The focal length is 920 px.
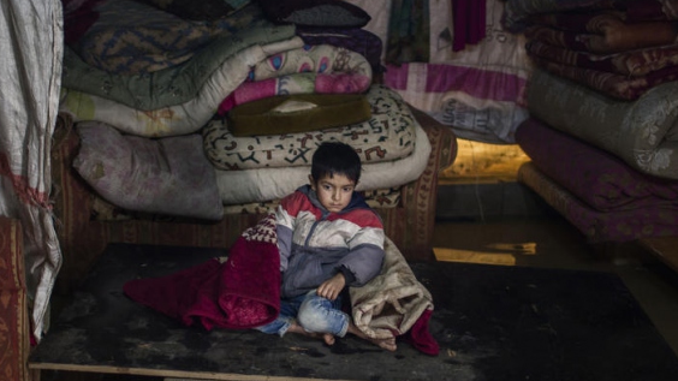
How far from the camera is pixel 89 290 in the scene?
3650mm

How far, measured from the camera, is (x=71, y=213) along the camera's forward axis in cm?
431

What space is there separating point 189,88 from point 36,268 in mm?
1611

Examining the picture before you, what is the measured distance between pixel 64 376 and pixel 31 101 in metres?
1.18

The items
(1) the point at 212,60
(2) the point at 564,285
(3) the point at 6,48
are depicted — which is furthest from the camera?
(1) the point at 212,60

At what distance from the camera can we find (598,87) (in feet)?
16.6

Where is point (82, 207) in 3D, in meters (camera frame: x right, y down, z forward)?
(-1.21, 0.08, 4.31)

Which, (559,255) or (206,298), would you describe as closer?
(206,298)

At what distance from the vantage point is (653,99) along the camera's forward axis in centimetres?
467

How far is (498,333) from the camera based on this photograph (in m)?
3.46

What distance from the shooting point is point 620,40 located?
15.8ft

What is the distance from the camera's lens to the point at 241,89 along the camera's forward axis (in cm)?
471

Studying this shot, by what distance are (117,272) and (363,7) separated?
2755 mm

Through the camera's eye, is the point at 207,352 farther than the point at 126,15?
No

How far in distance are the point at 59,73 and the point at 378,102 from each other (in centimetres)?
217

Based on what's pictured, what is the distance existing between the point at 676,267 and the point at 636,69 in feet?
3.41

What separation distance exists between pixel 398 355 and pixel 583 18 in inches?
108

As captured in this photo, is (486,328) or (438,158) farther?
(438,158)

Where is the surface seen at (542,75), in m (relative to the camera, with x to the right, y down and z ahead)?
(1.30, -0.74, 5.92)

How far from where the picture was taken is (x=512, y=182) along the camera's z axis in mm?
5996

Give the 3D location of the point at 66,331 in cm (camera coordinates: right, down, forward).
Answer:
(-99, 51, 330)

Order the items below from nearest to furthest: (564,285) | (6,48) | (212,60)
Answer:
(6,48) → (564,285) → (212,60)

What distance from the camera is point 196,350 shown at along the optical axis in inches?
125
